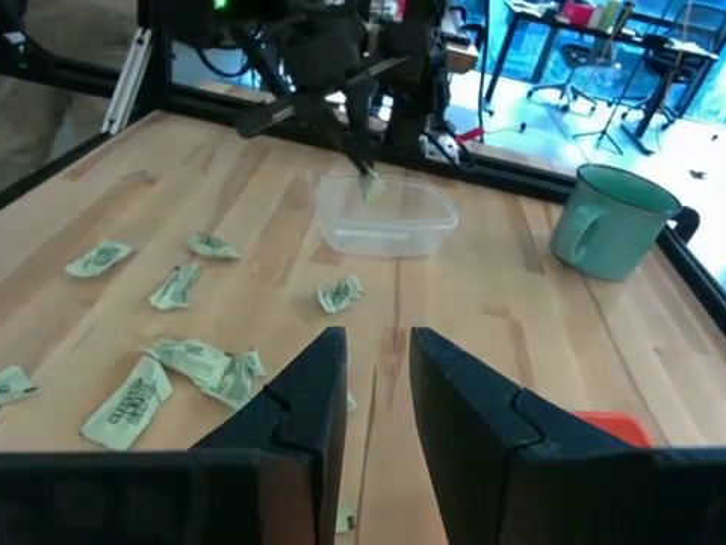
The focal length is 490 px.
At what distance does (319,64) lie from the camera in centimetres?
38.2

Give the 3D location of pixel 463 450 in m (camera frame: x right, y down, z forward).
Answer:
(0.016, 0.029, 0.080)

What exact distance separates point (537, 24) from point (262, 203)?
160.29 inches

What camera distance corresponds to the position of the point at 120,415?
29.2 centimetres

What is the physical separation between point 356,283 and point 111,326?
0.207 metres

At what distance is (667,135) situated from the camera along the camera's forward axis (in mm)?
4122

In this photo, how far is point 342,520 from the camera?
0.278m

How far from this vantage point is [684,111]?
159.49 inches

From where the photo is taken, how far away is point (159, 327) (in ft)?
1.191

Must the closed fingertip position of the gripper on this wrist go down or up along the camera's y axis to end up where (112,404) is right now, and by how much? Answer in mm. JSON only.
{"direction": "down", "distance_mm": 64}

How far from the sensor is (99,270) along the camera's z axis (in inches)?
15.45

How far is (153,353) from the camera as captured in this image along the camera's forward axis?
0.335 meters

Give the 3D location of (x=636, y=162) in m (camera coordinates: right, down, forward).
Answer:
(1.949, -0.785, 3.587)

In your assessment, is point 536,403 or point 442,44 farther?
point 442,44

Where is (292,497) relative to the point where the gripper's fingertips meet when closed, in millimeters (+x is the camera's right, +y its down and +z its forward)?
(-12, 1, -67)

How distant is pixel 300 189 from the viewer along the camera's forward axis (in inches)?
23.22

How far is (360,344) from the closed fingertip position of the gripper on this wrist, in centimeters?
29.0

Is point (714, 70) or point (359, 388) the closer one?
point (359, 388)

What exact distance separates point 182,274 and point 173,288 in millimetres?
20

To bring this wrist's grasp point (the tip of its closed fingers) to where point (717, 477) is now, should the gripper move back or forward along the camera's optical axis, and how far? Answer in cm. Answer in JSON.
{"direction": "back", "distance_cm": 7.3}

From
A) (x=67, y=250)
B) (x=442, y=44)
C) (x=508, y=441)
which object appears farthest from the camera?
(x=442, y=44)

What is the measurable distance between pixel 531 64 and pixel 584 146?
0.913 metres

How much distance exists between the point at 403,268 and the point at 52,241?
322mm

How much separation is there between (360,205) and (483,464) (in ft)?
1.562

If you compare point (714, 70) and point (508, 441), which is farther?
point (714, 70)

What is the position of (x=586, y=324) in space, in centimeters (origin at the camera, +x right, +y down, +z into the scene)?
(21.6, 5.0, 48.7)

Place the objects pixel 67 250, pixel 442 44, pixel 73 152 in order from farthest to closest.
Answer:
pixel 442 44, pixel 73 152, pixel 67 250
